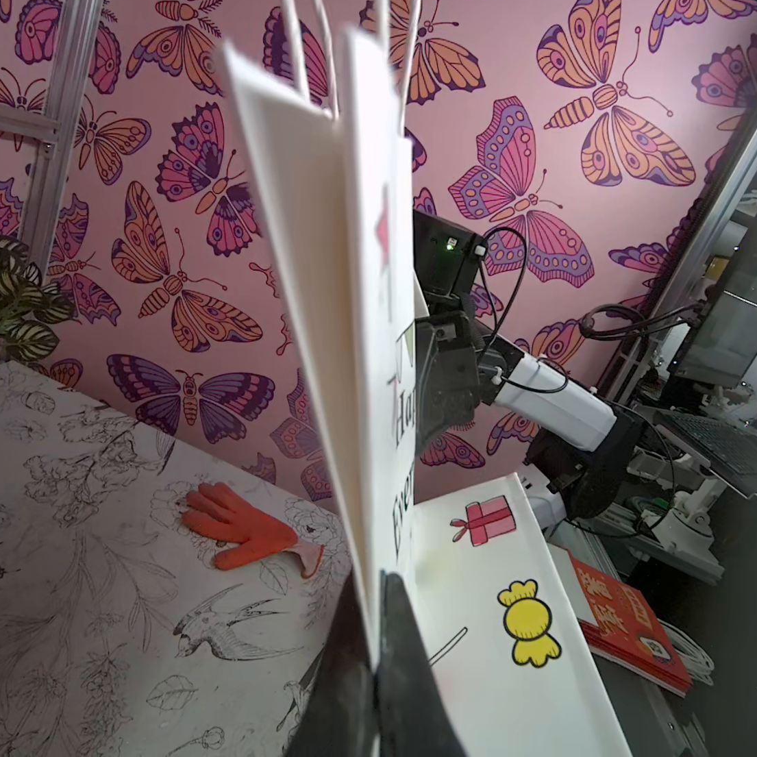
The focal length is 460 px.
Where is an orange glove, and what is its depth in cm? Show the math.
Position in the image: (222, 515)
Opposite edges: (227, 569), (264, 513)
Size in the image = √((264 - 227)² + (569 - 513)²) = 67 px
Real size ≈ 9.8 cm
Depth = focal length · real size / size in the image = 460 · 9.8 / 67 = 67.3 cm
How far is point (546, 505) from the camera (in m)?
0.523
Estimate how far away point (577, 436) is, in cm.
49.8
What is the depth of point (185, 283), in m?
0.809
